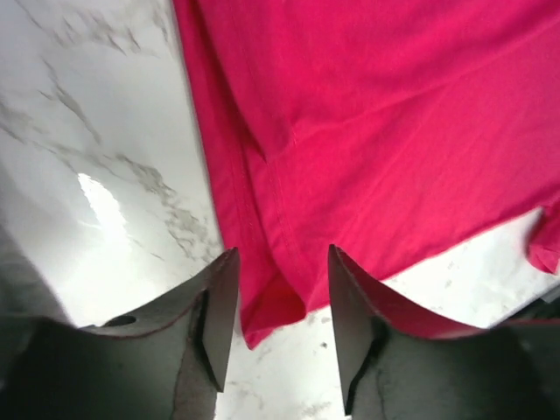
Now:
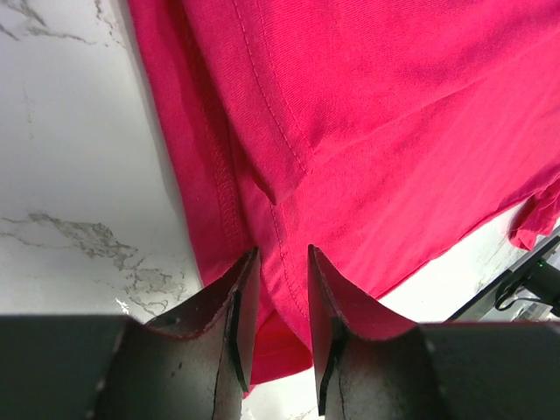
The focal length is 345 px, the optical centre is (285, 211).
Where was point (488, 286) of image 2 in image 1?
[516, 313]
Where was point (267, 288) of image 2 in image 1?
[268, 243]
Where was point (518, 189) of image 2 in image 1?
[520, 201]
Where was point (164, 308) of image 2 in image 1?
[190, 247]
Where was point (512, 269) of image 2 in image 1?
[545, 300]
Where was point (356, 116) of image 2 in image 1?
[329, 110]
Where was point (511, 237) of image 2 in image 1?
[528, 255]
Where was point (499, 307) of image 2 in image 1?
hidden
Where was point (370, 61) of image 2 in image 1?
[337, 72]
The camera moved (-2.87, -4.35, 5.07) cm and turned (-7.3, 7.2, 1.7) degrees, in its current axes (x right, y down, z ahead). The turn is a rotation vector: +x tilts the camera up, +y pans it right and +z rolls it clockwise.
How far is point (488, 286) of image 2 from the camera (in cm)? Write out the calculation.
In image 1: (516, 313)
Lens distortion: small
Corrected for the turn = (516, 313) rotated by (7.3, -7.2, -1.7) degrees = (455, 256)
Shift in x = 455 - 488 = -33 px
Pixels from centre = 455 - 285 = 170 px
Depth = (focal length · move right - pixels from centre · move ahead) / shift = (345 · (-2.87) - 170 · 5.07) / (-33) = (-990.15 - 861.9) / (-33) = -1852.05 / (-33) = 56.1 cm
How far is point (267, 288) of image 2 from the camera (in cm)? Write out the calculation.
In image 1: (268, 243)
Lens distortion: small
Corrected for the turn = (268, 243) rotated by (7.3, -7.2, -1.7) degrees = (224, 200)
Shift in y = 200 - 288 = -88 px
Pixels from centre = 200 - 211 = -11 px
Depth = (focal length · move down - pixels from centre · move ahead) / shift = (345 · (-4.35) - (-11) · 5.07) / (-88) = (-1500.75 - (-55.77)) / (-88) = -1444.98 / (-88) = 16.4 cm
